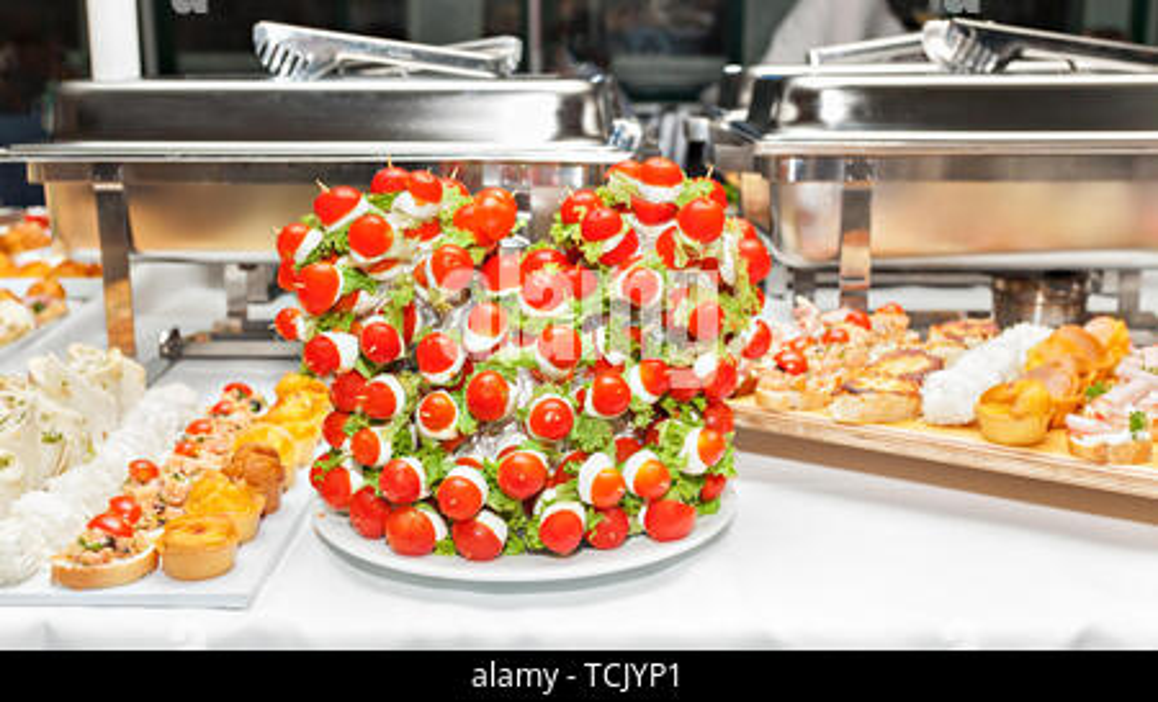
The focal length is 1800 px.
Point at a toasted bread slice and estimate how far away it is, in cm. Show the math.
Position in the image: (104, 572)
Edges: (52, 577), (155, 564)
Apparent size = sqrt((155 - 52)^2 + (577 - 564)^2) = 104 px
Actual size ≈ 6.9 cm
Distance from the camera = focal length * actual size / apparent size = 1800 * 6.9 / 104 = 119.4 cm
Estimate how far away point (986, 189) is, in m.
1.66
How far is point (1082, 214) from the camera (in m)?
1.66
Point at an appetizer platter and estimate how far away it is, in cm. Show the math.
Position in the image: (523, 369)
Edges: (312, 374), (760, 348)
Apparent size = sqrt((760 - 312)^2 + (374 - 348)^2) = 449 px
Actual size ≈ 30.4 cm
Distance from the camera = focal length * actual size / apparent size = 1800 * 30.4 / 449 = 121.9 cm
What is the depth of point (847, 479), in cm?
143.5
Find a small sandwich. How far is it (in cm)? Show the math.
Position in the image: (104, 556)
Edges: (52, 572), (150, 541)
Apparent size = sqrt((150 - 52)^2 + (572 - 541)^2) = 103 px
Actual size ≈ 6.9 cm
Distance from the camera = focal length * actual size / apparent size = 1800 * 6.9 / 103 = 120.6 cm
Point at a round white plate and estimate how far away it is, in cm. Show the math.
Position in the image: (518, 567)
Edges: (322, 541), (734, 515)
Apparent size = sqrt((734 - 322)^2 + (541 - 515)^2) = 413 px
Actual size ≈ 27.7 cm
Distance from the camera = focal length * actual size / apparent size = 1800 * 27.7 / 413 = 120.7 cm
